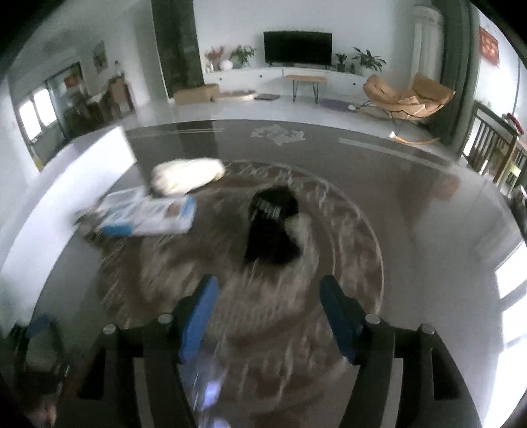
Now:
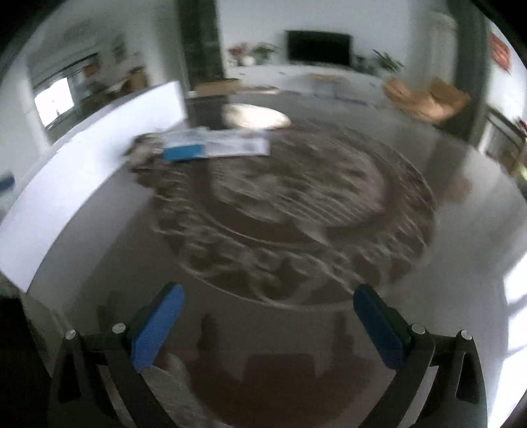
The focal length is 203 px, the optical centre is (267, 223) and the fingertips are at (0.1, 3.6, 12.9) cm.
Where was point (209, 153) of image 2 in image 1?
[140, 232]
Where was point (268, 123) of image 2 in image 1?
[201, 181]
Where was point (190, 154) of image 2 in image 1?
[123, 233]
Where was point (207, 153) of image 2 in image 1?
[137, 231]
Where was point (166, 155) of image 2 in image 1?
[104, 233]
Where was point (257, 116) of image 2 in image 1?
[184, 178]
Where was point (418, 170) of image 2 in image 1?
[371, 226]
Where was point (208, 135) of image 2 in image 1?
[139, 208]
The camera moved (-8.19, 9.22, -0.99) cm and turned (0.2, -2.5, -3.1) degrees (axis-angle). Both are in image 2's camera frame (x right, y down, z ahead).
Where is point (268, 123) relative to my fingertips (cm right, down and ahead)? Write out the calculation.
In image 1: (201, 181)
Lens distortion: too large to triangulate
Estimated depth ≈ 28.2 cm
Right of the camera ≈ 0.2 cm
Down from the camera ≈ -15.3 cm
Offset = (right, down, depth) - fingertips = (0.2, -15.3, 28.2) - (0.1, 3.6, 12.9) = (0.1, -18.9, 15.3) cm
Would closing now pinch that exact spot? no
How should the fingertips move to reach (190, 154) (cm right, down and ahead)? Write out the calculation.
In image 1: (123, 233)
Lens distortion: too large to triangulate
Estimated depth ≈ 24.4 cm
Right of the camera ≈ -10.3 cm
Down from the camera ≈ -9.2 cm
Offset = (right, down, depth) - fingertips = (-10.3, -9.2, 24.4) - (0.1, 3.6, 12.9) = (-10.4, -12.8, 11.5) cm
Would closing now pinch that exact spot? no
